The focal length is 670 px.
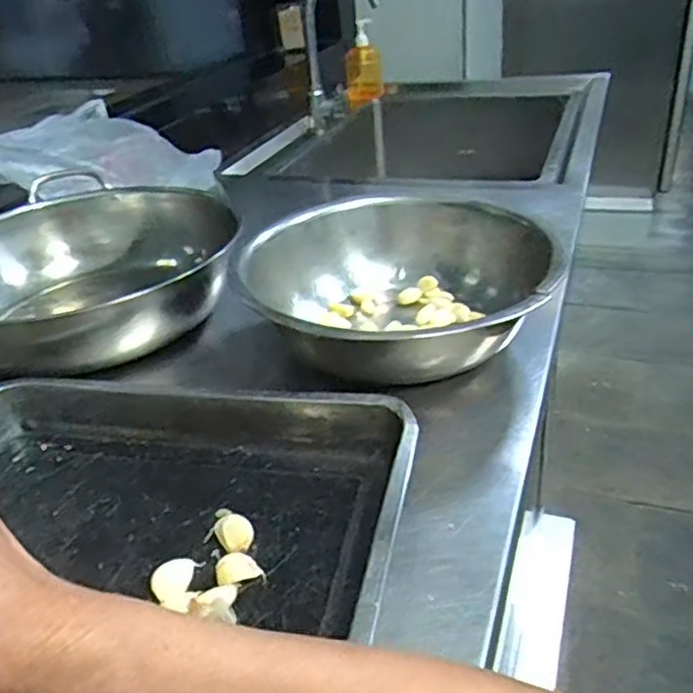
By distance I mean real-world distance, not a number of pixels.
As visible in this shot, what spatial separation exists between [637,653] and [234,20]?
148.4 centimetres

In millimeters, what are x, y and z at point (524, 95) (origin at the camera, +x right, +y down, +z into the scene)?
(326, -460, 1229)

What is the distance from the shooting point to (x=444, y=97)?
4.578ft

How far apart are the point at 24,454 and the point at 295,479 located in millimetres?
233

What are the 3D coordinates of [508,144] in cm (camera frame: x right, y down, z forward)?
(32.1, -40.0, 132.9)

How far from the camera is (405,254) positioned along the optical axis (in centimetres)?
69.4

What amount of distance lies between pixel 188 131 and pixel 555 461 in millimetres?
1033

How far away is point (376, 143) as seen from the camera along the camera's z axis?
145.9cm

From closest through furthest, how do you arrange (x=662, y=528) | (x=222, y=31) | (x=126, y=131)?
(x=126, y=131), (x=662, y=528), (x=222, y=31)

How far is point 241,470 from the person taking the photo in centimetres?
52.4

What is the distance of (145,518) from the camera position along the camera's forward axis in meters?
0.49

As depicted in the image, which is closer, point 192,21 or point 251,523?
point 251,523

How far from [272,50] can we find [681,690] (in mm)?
1427

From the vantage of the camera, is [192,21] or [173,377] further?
[192,21]

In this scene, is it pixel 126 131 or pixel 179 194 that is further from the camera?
pixel 126 131

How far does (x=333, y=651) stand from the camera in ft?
0.90

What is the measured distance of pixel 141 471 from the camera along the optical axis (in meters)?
0.53

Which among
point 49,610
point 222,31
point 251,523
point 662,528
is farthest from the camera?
point 222,31

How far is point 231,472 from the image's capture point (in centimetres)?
52.4

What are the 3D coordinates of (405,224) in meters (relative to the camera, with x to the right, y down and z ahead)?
(0.060, -0.123, 0.676)

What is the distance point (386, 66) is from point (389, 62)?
12mm

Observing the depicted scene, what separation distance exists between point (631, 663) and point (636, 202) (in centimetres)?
113.8

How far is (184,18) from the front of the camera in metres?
1.56
